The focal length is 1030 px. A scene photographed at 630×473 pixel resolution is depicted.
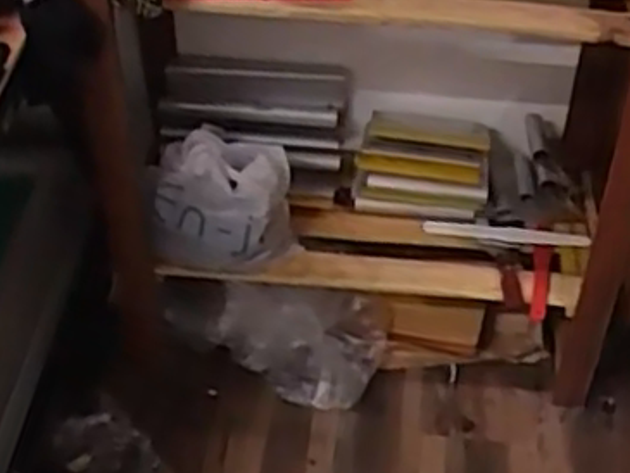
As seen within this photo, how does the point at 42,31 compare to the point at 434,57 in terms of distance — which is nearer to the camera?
the point at 42,31

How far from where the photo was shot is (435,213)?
1761 millimetres

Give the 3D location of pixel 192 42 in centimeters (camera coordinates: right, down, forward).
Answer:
(-21.2, -33.6, 178.1)

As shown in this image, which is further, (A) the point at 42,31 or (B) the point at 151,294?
(B) the point at 151,294

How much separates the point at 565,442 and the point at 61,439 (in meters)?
0.869

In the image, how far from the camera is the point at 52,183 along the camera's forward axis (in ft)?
5.842

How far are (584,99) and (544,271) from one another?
313mm

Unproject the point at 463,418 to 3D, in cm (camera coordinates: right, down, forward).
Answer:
(26.6, 32.6, 184.8)

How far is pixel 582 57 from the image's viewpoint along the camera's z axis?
1700mm

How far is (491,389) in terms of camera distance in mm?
1934

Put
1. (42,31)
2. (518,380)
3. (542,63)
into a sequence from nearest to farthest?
1. (42,31)
2. (542,63)
3. (518,380)

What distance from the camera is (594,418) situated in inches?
72.61

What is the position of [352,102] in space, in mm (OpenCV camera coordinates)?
(68, -240, 1840)

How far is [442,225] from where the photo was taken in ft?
5.771

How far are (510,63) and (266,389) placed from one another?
0.719 m

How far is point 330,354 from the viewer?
1.827m

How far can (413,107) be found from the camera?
1835 mm

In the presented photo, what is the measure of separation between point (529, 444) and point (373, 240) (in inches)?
17.51

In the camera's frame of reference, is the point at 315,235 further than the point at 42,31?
Yes

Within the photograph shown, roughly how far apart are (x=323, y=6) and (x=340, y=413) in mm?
814

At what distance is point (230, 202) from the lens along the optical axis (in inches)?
62.62

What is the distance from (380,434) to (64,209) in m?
0.672

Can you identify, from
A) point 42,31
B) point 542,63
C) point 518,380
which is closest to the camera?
point 42,31
